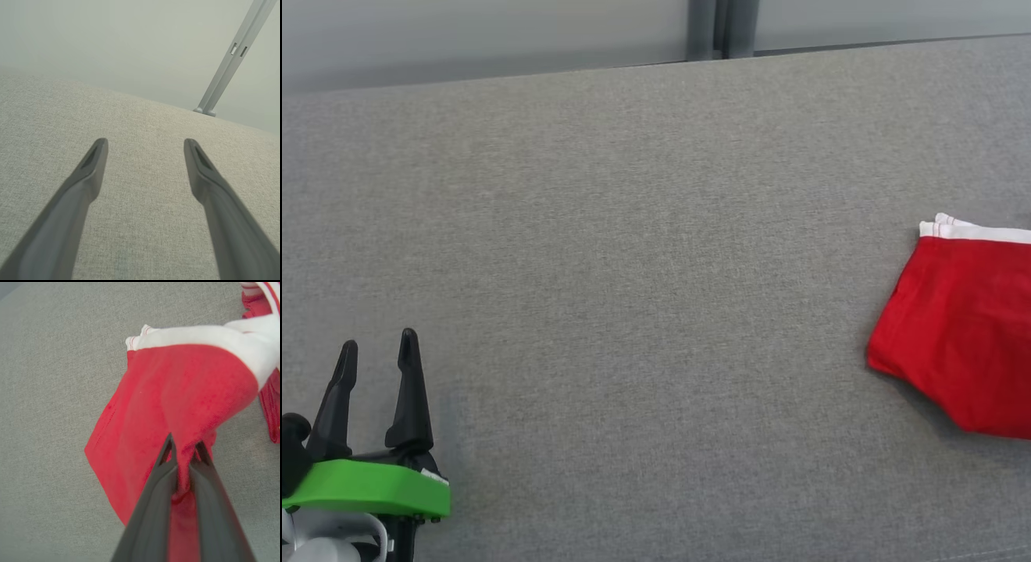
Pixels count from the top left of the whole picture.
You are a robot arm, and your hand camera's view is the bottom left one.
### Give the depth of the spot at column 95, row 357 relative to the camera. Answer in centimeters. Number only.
24.9

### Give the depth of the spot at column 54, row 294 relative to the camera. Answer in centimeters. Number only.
30.3

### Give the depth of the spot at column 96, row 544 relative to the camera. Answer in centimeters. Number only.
25.4

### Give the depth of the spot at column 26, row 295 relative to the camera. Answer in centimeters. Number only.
34.3

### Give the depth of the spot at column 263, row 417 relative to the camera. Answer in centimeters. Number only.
16.1

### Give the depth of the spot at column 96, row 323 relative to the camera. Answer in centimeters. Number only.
25.3

